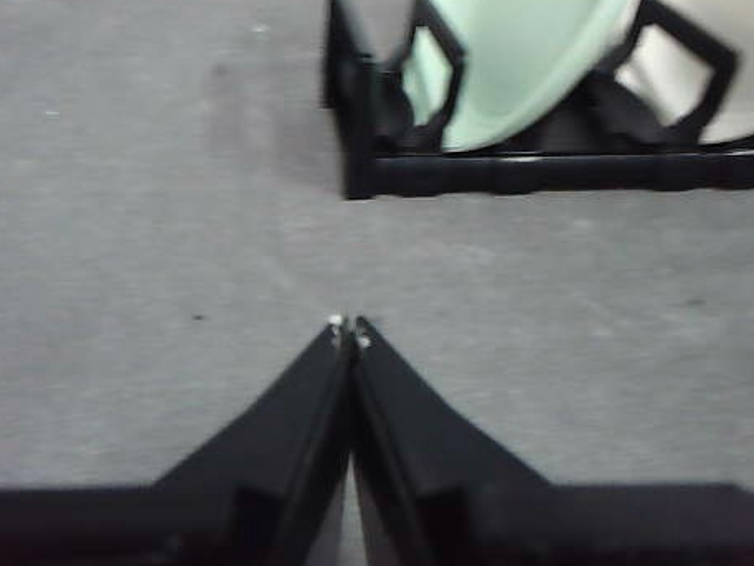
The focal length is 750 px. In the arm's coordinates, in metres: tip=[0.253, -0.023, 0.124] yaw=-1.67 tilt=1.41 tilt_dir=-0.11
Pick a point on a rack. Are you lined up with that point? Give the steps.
Rack: at (601, 165)
Going straight down, the gripper lands: below the picture
Error right in the picture: about 0.146 m
Error up in the picture: about 0.259 m
Picture right, in the arm's axes = (cos(yaw), sin(yaw)) = (cos(-1.67), sin(-1.67)) = (-0.099, -0.995)
Picture up, in the arm's axes = (-sin(yaw), cos(yaw)) = (0.995, -0.099)
Move = error right * picture right + error up * picture up = 0.146 * (-0.099, -0.995) + 0.259 * (0.995, -0.099) = (0.243, -0.171) m
Target = tip + move = (0.253, -0.023) + (0.243, -0.171) = (0.496, -0.194) m
Distance to move = sqrt(0.243^2 + (-0.171)^2) = 0.297 m
Lined up (within 0.02 m)? 0.297 >= 0.02, so no
